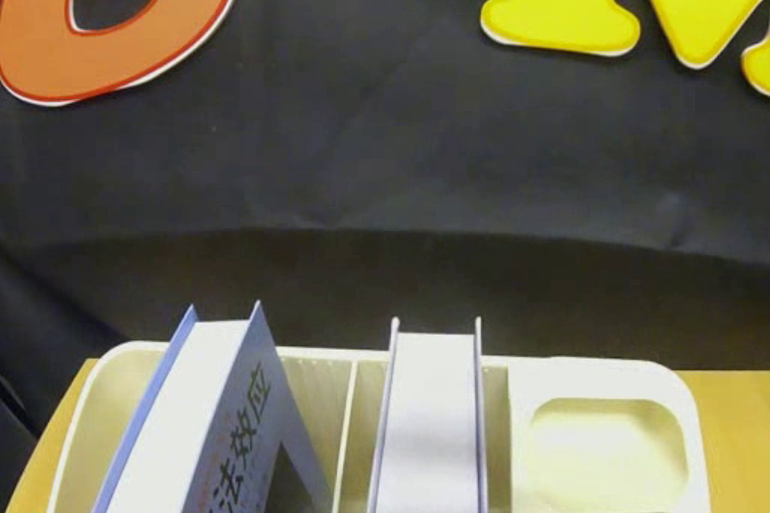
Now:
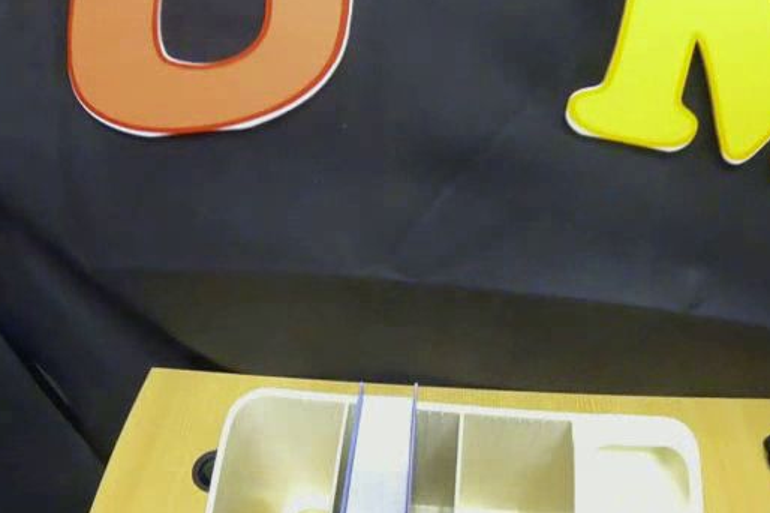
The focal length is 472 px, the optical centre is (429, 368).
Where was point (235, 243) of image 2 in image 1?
[145, 205]
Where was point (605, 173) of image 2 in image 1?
[540, 86]
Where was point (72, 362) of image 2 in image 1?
[10, 351]
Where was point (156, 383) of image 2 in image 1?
[95, 379]
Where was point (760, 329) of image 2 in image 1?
[760, 277]
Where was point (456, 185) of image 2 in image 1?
[367, 112]
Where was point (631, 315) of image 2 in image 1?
[602, 263]
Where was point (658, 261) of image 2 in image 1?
[623, 191]
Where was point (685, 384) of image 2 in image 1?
[682, 356]
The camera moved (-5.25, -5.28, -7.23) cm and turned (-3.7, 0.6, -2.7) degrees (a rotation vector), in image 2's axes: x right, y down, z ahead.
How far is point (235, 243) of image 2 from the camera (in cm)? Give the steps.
Same point in image 1: (145, 205)
Lens distortion: too large to triangulate
Depth by eye ≈ 35.2 cm
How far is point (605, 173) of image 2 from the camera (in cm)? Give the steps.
Same point in image 1: (540, 86)
Lens distortion: too large to triangulate
Depth by eye ≈ 30.5 cm
